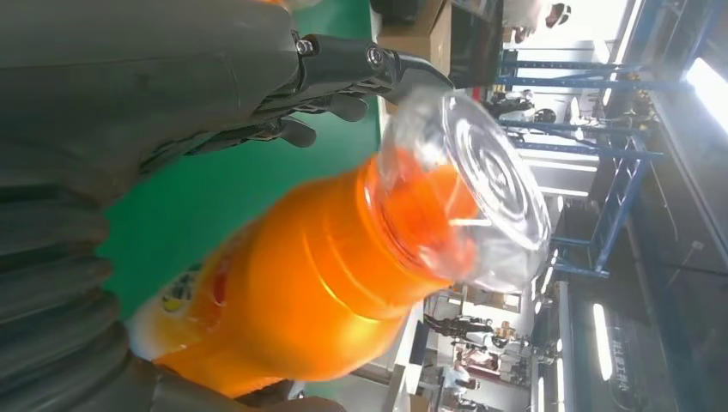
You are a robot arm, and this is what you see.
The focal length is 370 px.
Q: I want to know how far the spot at pixel x=189, y=246 is from the camera.
A: Around 38.7 centimetres
